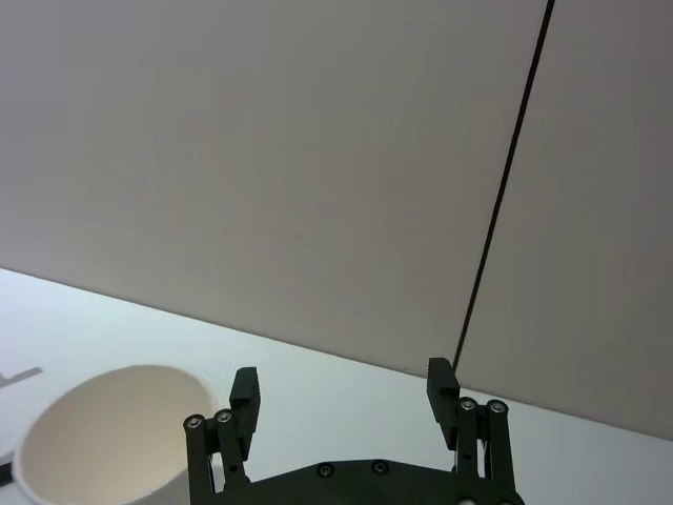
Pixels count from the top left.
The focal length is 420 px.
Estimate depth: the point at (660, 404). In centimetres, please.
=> approx. 36.0 cm
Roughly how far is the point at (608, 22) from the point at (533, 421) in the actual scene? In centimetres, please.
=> approx. 32.8 cm
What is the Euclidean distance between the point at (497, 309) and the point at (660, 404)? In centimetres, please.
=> approx. 16.4 cm
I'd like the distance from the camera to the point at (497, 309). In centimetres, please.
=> approx. 36.5 cm
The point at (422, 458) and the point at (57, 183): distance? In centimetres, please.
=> approx. 46.9 cm
